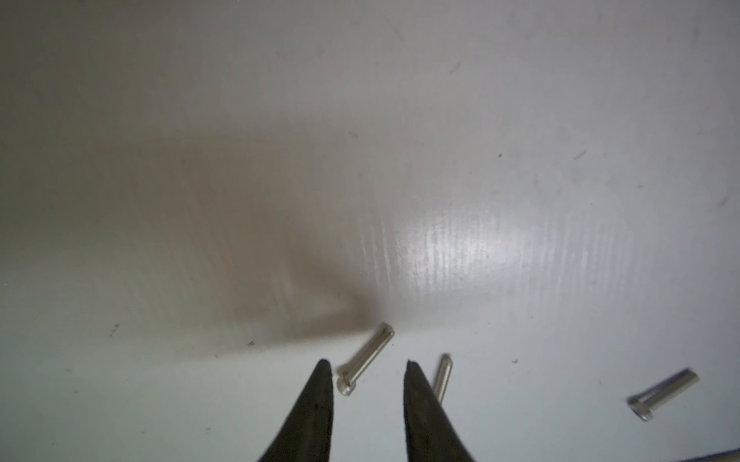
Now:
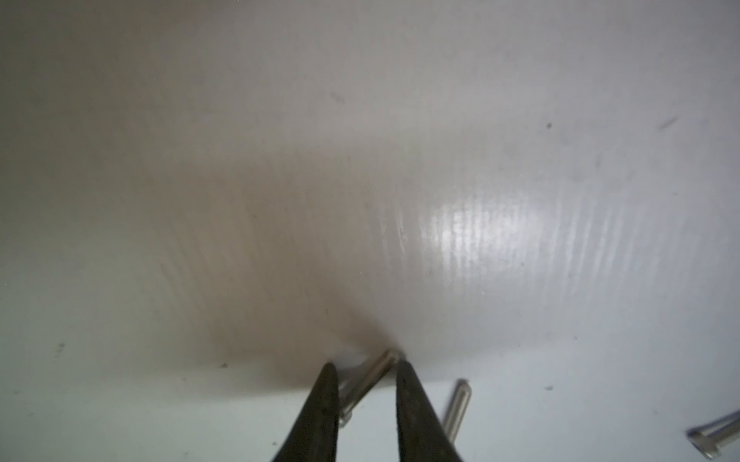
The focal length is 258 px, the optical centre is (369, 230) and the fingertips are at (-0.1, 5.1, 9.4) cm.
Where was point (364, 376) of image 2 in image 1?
[365, 349]
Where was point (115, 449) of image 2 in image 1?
[147, 424]
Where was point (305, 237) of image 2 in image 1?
[324, 234]
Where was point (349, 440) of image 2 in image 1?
[352, 410]
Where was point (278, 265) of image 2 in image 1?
[302, 256]
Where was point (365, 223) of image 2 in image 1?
[370, 224]
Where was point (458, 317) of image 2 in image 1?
[440, 299]
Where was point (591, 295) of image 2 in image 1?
[540, 281]
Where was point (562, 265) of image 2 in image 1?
[517, 258]
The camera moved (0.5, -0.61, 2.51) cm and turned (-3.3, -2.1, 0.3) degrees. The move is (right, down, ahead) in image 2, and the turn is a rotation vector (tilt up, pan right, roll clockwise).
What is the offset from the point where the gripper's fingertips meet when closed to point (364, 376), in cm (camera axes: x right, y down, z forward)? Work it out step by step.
Match in image 1: (365, 349)
Lens distortion: small
With the camera's turn undone = (365, 349) rotated by (3.3, 2.1, -0.3) degrees = (375, 331)
Shift in y = 331 − 376 = -45 px
Pixels from centre = 331 − 230 = 101 px
Depth = (focal length × move down − pixels from centre × move ahead) / shift = (258 × (-0.61) − 101 × 2.51) / (-45) = (-157.38 − 253.51) / (-45) = -410.89 / (-45) = 9.1 cm
Right of the camera ≈ -0.2 cm
Down from the camera ≈ 4.8 cm
From the fingertips = (right, down, depth) − fingertips = (-0.2, 4.8, 9.1) − (-0.1, 5.1, 9.4) = (-0.1, -0.3, -0.3) cm
Between the fingers? yes
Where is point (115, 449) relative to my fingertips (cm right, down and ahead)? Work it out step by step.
Match in image 1: (147, 424)
Lens distortion: small
With the camera's turn undone = (147, 424) rotated by (3.3, 2.1, -0.3) degrees = (172, 398)
Shift in x = 172 − 115 = 57 px
Pixels from centre = 172 − 369 = -197 px
Depth = (focal length × move right − pixels from centre × move ahead) / shift = (258 × 0.5 − (-197) × 2.51) / 57 = (129 − (-494.47)) / 57 = 623.47 / 57 = 10.9 cm
Right of the camera ≈ -10.8 cm
Down from the camera ≈ 8.7 cm
From the fingertips = (right, down, depth) − fingertips = (-10.8, 8.7, 10.9) − (-0.1, 5.1, 9.4) = (-10.7, 3.6, 1.5) cm
Between the fingers? no
